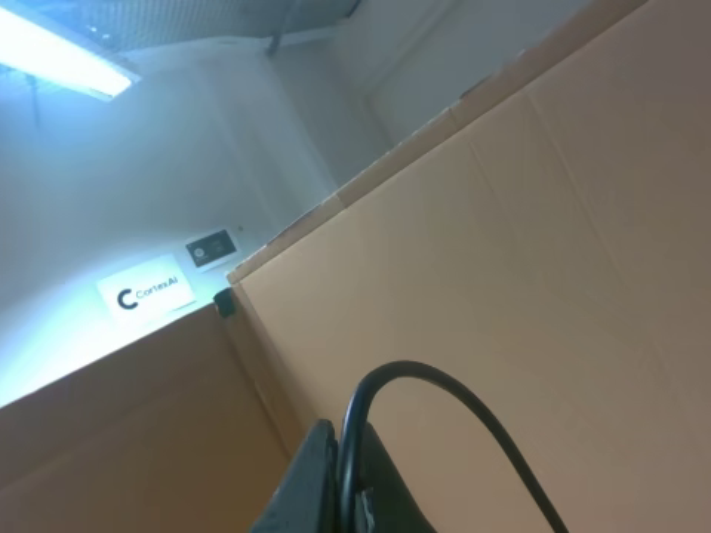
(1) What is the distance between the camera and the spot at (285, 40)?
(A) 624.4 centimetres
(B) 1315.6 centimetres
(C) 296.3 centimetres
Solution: (C) 296.3 centimetres
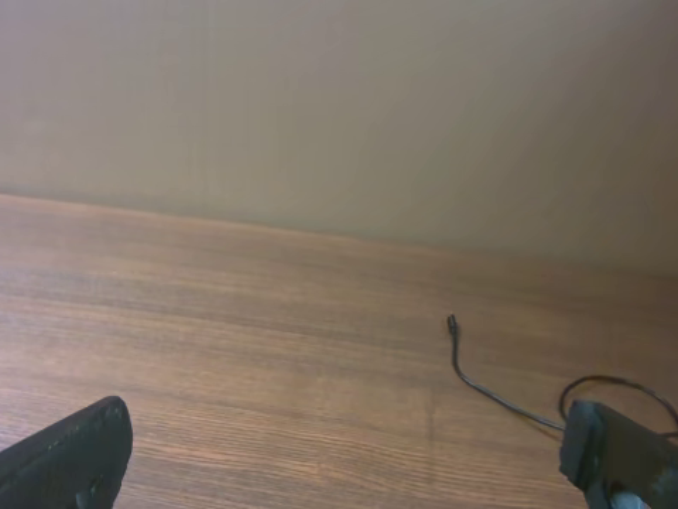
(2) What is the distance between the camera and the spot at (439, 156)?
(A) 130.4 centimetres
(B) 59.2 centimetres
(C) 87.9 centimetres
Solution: (B) 59.2 centimetres
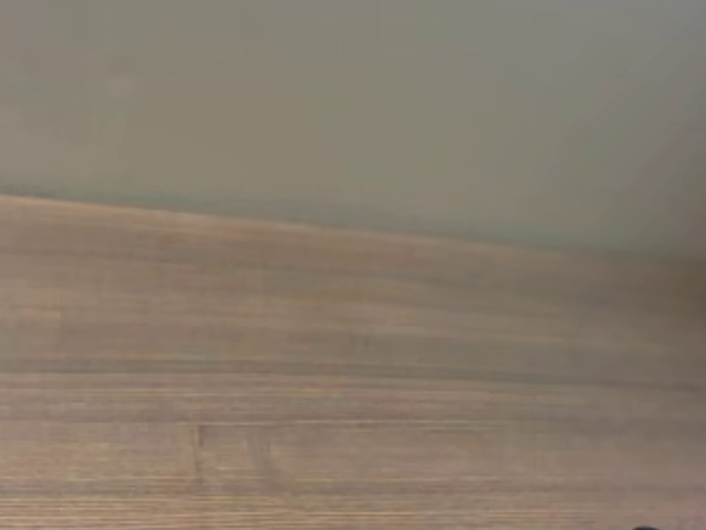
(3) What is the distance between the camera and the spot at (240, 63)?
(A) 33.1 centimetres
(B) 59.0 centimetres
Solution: (B) 59.0 centimetres
